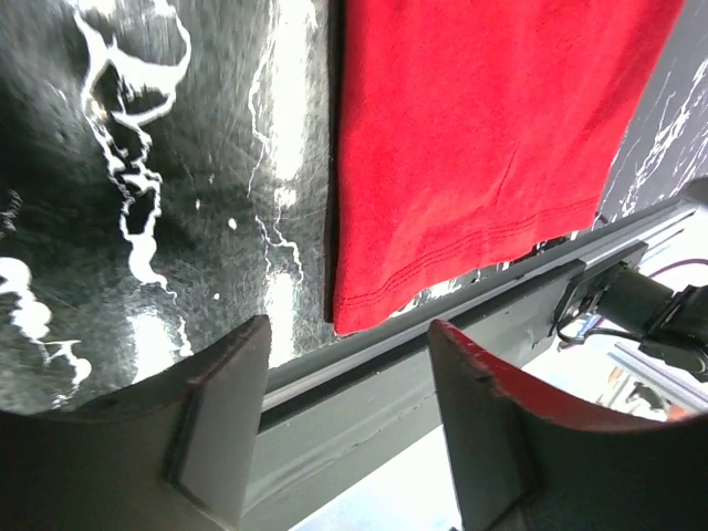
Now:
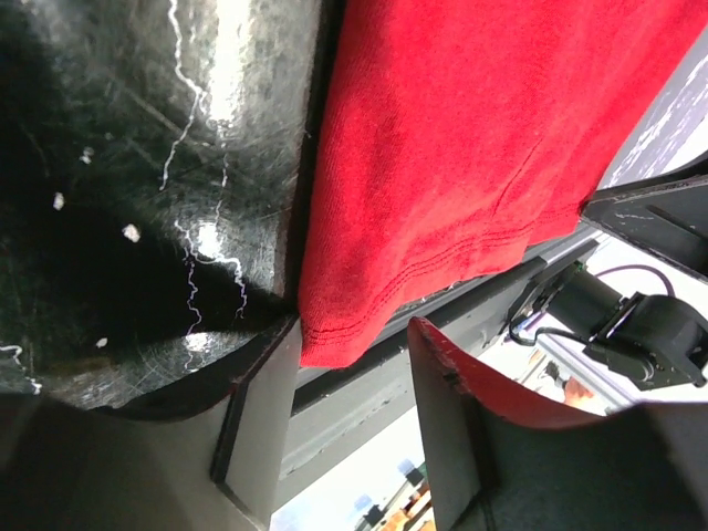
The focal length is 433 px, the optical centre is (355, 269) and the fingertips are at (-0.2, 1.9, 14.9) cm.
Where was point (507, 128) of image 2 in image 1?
[485, 141]
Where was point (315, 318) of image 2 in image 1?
[348, 287]
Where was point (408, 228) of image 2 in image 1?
[414, 220]
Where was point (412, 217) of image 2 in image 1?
[413, 210]
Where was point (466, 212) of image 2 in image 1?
[468, 209]
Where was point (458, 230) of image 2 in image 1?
[465, 224]
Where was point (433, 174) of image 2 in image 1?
[423, 177]
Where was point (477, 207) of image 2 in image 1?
[477, 204]
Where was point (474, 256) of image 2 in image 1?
[485, 246]
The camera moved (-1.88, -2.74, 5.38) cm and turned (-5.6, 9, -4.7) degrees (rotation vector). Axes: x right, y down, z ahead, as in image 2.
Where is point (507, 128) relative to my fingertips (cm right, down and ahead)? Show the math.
In image 1: (485, 141)
Lens distortion: small
Without the rotation = (485, 141) rotated by (5.6, -9, 4.7) degrees = (428, 107)
Parallax in x = 428 - 507 = -79 px
Pixels from centre = 428 - 355 = 73 px
Depth = (focal length × move right - pixels from centre × move ahead) / parallax = (433 × (-1.88) - 73 × 5.38) / (-79) = (-814.04 - 392.74) / (-79) = -1206.78 / (-79) = 15.3 cm
Right of the camera = (x - centre x) × depth / focal length = (507 - 355) × 15.3 / 433 = 5.4 cm
Down from the camera = (y - centre y) × depth / focal length = (128 - 269) × 15.3 / 433 = -5.0 cm
Offset = (right, down, depth) - fingertips = (5.4, -5.0, 15.3) - (-0.2, 1.9, 14.9) = (5.6, -6.9, 0.4) cm
Between the fingers? no
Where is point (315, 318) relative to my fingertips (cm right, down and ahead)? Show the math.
In image 1: (348, 287)
Lens distortion: small
Without the rotation = (348, 287) rotated by (5.6, -9, 4.7) degrees = (279, 241)
Parallax in y = 241 - 318 = -77 px
Pixels from centre = 241 - 269 = -28 px
Depth = (focal length × move down - pixels from centre × move ahead) / parallax = (433 × (-2.74) - (-28) × 5.38) / (-77) = (-1186.42 - (-150.64)) / (-77) = -1035.78 / (-77) = 13.5 cm
Right of the camera = (x - centre x) × depth / focal length = (315 - 355) × 13.5 / 433 = -1.2 cm
Down from the camera = (y - centre y) × depth / focal length = (318 - 269) × 13.5 / 433 = 1.5 cm
Offset = (right, down, depth) - fingertips = (-1.2, 1.5, 13.5) - (-0.2, 1.9, 14.9) = (-1.0, -0.4, -1.4) cm
Between the fingers? maybe
